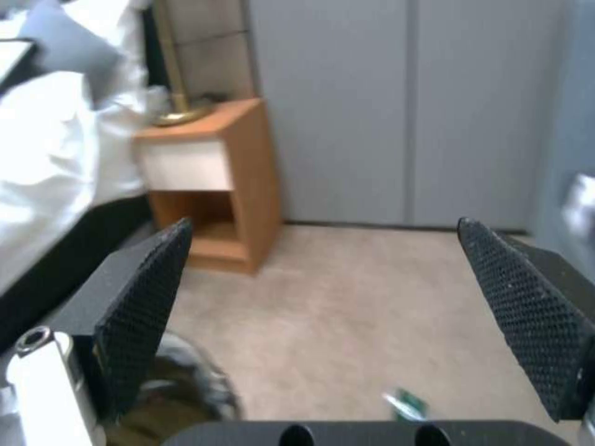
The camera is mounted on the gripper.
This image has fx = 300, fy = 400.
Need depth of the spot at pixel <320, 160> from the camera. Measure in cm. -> 129 cm
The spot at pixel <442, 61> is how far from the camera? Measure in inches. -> 40 in
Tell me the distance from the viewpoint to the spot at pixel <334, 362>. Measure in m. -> 0.86 m
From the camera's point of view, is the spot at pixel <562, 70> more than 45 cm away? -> yes
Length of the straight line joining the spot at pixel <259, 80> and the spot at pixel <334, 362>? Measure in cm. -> 86 cm
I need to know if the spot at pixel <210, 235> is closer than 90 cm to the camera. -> no
